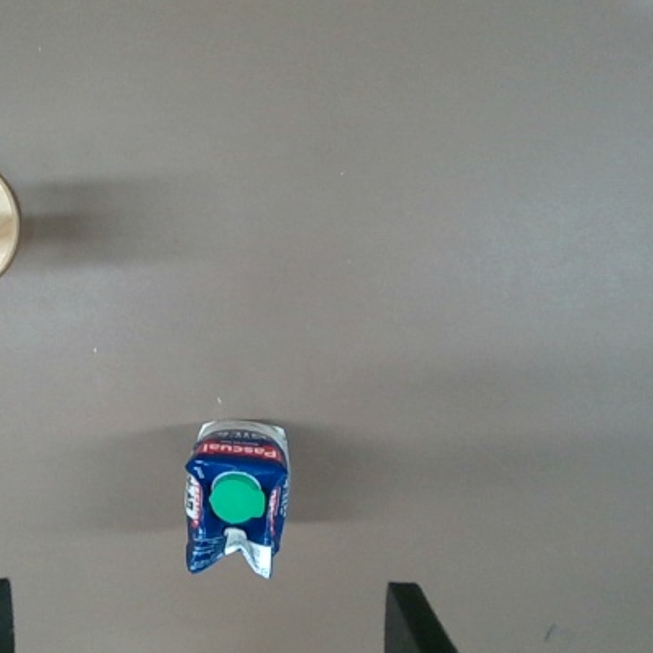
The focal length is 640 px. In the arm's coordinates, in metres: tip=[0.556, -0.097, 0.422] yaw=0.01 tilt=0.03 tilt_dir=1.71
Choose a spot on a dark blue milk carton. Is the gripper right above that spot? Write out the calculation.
Dark blue milk carton: pixel (239, 470)
Spot straight below the gripper: (225, 451)
Offset right in the image ~ 0.008 m
Offset up in the image ~ -0.011 m
Image right, in the arm's axes = (cos(yaw), sin(yaw)) = (cos(0.01), sin(0.01)) = (1.000, 0.010)
Image up, in the arm's axes = (-sin(yaw), cos(yaw)) = (-0.010, 1.000)
Move = offset right * image right + offset up * image up = 0.008 * (1.000, 0.010) + (-0.011) * (-0.010, 1.000) = (0.008, -0.011) m
Target = tip + move = (0.556, -0.097) + (0.008, -0.011) = (0.564, -0.108) m
Length of the move = sqrt(0.008**2 + (-0.011)**2) = 0.014 m
Lined up (within 0.02 m)? 0.014 < 0.02, so yes
